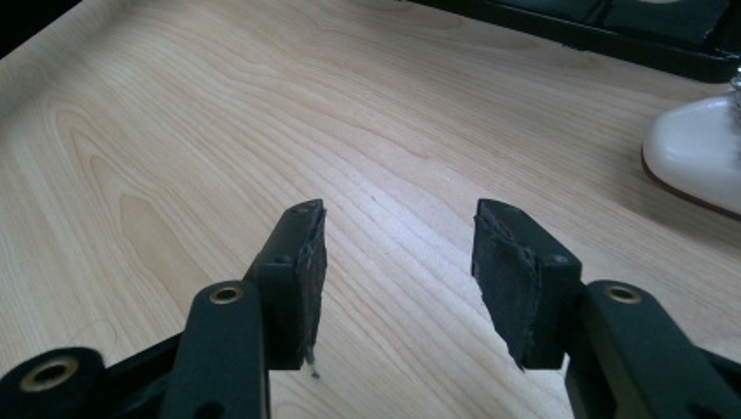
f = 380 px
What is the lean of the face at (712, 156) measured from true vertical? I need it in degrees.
64°.
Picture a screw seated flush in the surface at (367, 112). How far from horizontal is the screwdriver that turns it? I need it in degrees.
90°.
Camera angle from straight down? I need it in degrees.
33°.
